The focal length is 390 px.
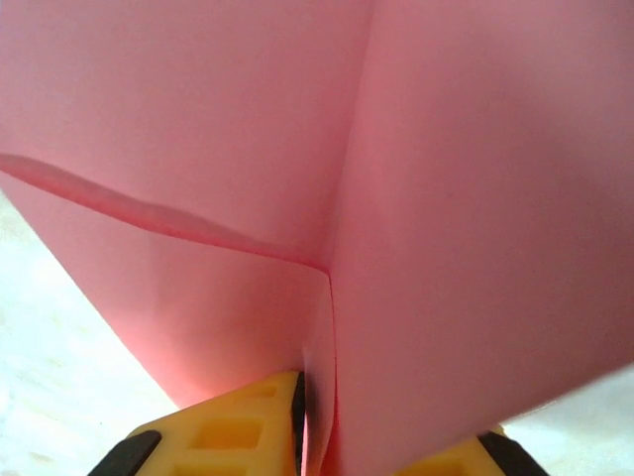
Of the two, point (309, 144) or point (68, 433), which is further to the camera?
point (68, 433)

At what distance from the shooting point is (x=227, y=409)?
0.072 metres

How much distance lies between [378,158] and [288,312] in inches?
1.53

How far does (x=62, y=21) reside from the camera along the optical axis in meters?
0.066

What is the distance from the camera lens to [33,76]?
0.071 meters

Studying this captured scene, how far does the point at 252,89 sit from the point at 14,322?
0.098 meters

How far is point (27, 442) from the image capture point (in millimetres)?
139

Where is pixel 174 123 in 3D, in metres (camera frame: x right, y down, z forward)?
(-0.026, -0.022, 0.071)

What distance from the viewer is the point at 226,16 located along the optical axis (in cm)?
6.1

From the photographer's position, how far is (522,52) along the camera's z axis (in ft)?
0.168

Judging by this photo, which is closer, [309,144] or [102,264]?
[309,144]

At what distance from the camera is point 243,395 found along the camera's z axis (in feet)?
0.253

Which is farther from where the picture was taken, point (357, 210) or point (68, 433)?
point (68, 433)

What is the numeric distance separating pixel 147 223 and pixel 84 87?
2.8cm

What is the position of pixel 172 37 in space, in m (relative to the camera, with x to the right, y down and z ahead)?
(-0.024, -0.034, 0.064)

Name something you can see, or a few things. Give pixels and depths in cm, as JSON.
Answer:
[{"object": "paper plane", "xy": [446, 198], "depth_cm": 5.7}]

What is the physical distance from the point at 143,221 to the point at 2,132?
32 mm

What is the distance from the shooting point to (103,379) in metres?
0.112
